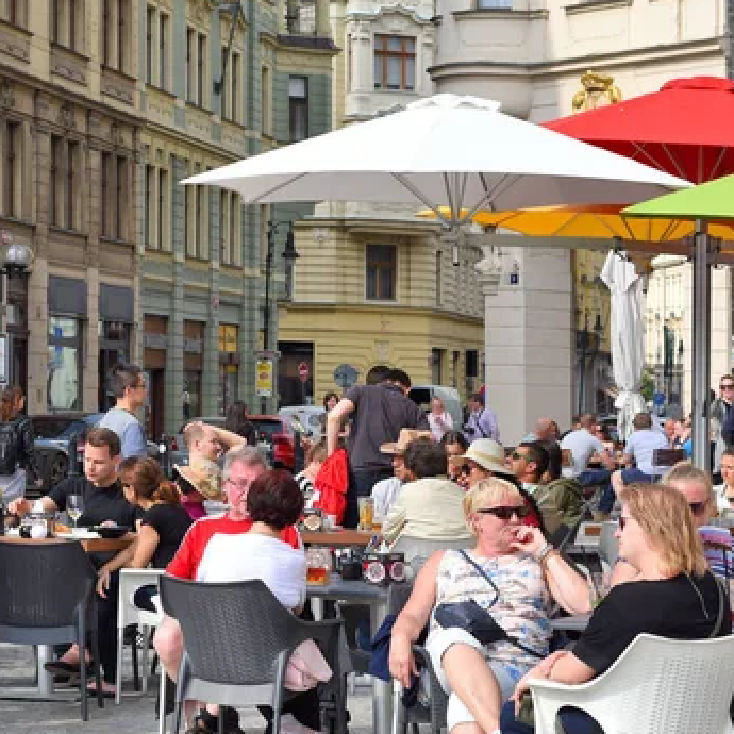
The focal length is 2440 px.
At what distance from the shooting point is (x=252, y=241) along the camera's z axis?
66.5 metres

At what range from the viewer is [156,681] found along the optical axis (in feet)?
45.6

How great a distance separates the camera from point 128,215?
55.6m

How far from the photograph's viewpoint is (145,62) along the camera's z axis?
188 feet

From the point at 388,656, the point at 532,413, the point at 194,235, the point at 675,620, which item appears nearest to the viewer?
the point at 675,620

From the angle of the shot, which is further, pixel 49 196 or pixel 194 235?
pixel 194 235

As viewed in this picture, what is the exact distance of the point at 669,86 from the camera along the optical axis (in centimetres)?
1467

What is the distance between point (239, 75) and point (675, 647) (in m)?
58.9

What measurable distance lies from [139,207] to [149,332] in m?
3.00

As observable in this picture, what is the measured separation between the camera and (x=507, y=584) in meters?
9.05

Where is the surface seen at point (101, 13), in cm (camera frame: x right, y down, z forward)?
(-586, -777, 5397)

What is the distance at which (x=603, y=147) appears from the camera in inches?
593

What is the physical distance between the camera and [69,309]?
50.7 meters

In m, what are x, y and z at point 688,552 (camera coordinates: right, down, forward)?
(1.08, 0.62, 8.21)

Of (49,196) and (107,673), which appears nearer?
(107,673)

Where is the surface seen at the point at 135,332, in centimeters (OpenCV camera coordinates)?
(-526, -77, 5538)

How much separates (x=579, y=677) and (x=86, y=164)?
45623mm

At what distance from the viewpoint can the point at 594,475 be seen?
22615 mm

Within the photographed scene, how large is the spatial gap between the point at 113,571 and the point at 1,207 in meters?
35.8

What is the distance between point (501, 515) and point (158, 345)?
48799mm

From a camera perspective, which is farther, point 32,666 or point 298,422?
point 298,422

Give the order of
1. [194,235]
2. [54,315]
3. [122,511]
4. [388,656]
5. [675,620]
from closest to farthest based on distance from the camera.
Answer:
[675,620] < [388,656] < [122,511] < [54,315] < [194,235]

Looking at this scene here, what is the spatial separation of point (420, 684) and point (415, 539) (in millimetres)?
2714
